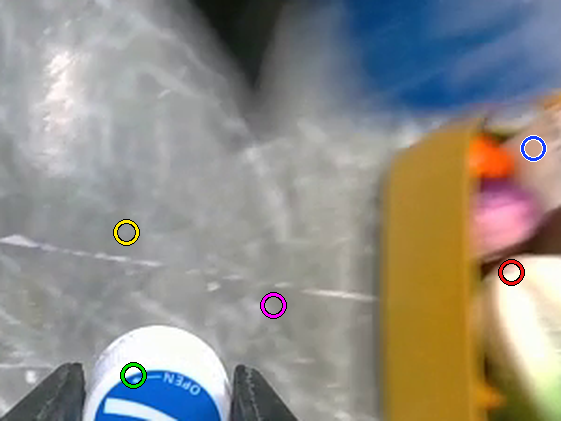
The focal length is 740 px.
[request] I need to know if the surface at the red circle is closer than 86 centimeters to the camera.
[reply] yes
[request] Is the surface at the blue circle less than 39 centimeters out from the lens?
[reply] no
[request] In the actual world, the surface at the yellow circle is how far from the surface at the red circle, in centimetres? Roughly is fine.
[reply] 26
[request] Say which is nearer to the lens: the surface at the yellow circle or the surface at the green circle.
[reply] surface at the green circle
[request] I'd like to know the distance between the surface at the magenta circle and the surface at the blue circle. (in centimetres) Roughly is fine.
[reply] 22
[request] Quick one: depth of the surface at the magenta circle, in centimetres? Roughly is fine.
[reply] 54
